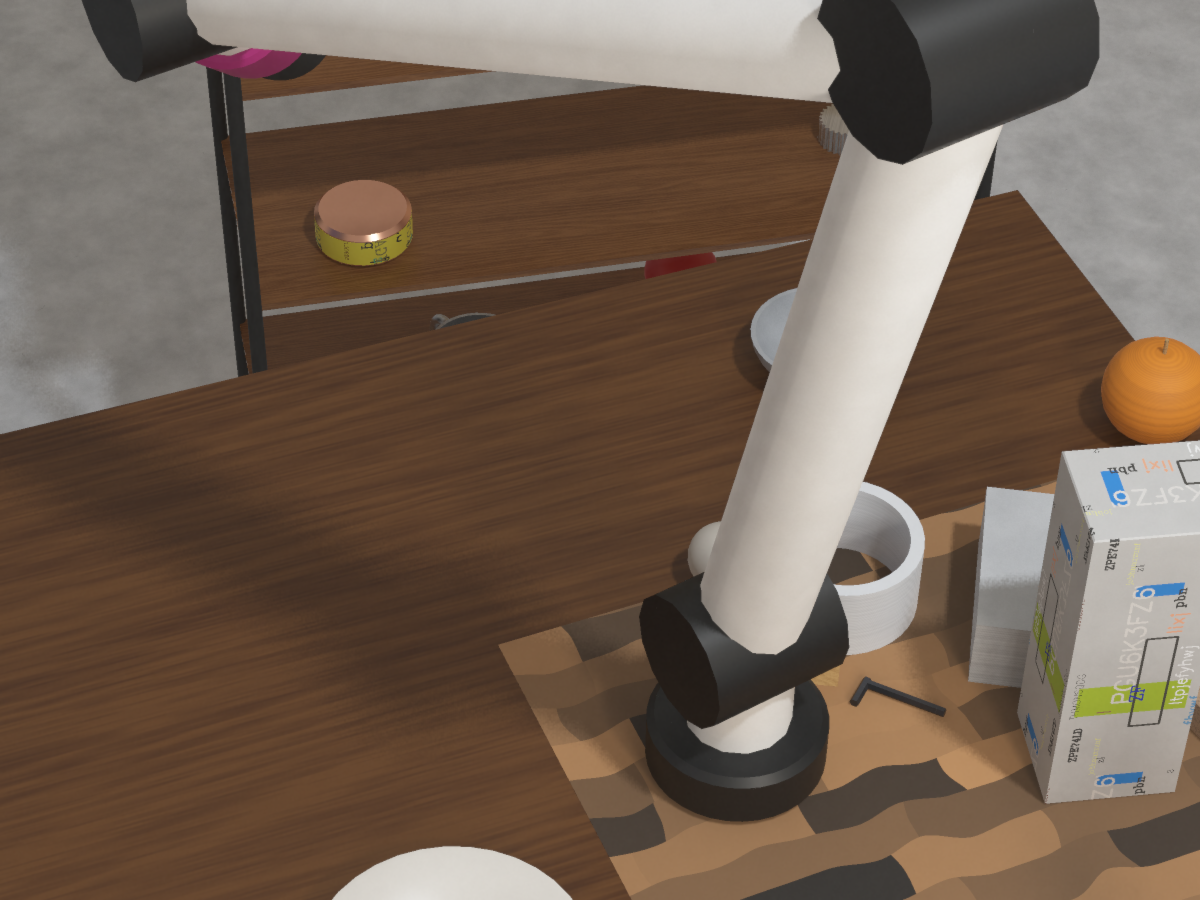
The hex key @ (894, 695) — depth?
1.55 m

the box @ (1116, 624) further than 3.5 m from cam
no

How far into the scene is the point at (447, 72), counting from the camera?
2.31 m

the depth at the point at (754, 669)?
1.42 m

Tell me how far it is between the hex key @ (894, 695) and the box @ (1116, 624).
0.18 m

